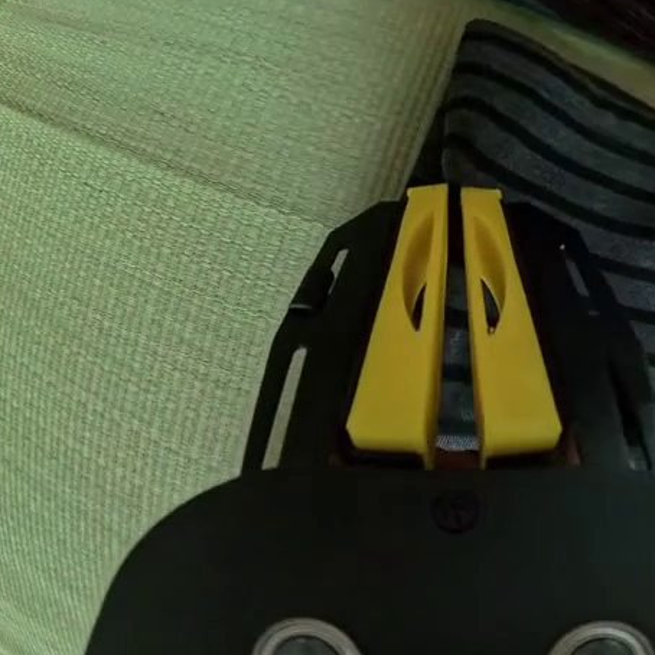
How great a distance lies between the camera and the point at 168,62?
20.7 cm

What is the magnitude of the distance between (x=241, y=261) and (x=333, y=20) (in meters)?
0.150

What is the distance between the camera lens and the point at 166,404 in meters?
0.227

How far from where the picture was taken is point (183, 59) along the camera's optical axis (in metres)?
0.206

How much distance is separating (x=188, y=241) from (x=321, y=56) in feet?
0.418

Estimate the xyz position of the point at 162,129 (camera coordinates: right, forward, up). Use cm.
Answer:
(-10.1, 21.1, 10.4)

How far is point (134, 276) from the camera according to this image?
8.71 inches

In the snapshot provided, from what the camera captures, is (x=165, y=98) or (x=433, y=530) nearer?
(x=433, y=530)

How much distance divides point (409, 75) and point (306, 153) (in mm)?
75

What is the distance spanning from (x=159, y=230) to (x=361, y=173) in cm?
11.6

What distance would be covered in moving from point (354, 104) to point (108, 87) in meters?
0.157

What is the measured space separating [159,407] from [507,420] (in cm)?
20.6

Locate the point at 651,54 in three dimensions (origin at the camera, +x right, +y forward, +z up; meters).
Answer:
(0.207, 0.162, 0.172)

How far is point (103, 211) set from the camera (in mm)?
219

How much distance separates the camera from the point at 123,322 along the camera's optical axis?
0.225 meters

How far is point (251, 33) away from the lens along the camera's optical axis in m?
0.202

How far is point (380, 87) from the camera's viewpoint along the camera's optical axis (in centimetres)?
19.9

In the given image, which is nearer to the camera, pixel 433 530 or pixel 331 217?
pixel 433 530

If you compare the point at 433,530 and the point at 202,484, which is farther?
the point at 202,484

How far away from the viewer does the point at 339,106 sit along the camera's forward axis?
0.202 m

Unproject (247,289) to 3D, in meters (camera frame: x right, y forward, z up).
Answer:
(-0.042, 0.217, 0.018)
